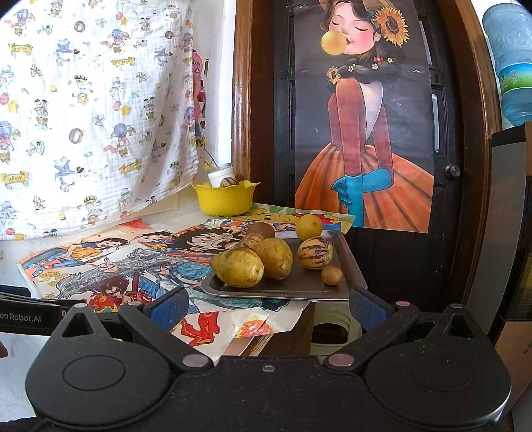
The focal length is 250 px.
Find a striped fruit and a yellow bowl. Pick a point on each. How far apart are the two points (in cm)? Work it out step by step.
Striped fruit: at (315, 252), depth ≈ 34.3 cm
Yellow bowl: at (233, 200), depth ≈ 72.0 cm
Offset across the image ≈ 20.4 cm
Depth offset = 72.0 - 34.3 = 37.7 cm
Straight-line distance = √(offset across the image² + depth offset²) = √(20.4² + 37.7²) = 42.9 cm
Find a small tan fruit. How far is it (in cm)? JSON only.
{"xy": [331, 275], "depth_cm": 30.2}
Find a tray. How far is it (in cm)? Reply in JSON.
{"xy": [303, 284], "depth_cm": 32.1}
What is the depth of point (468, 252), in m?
0.668
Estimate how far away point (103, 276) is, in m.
0.311
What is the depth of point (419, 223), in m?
0.893
